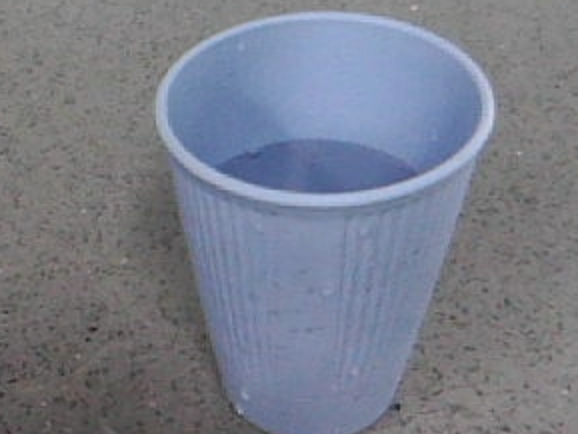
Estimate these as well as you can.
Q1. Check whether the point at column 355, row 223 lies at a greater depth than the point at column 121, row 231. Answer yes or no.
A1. no

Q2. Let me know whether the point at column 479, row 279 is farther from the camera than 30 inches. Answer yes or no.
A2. no

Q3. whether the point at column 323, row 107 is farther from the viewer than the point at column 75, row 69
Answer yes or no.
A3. no

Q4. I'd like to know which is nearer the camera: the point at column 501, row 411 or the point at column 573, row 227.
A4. the point at column 501, row 411

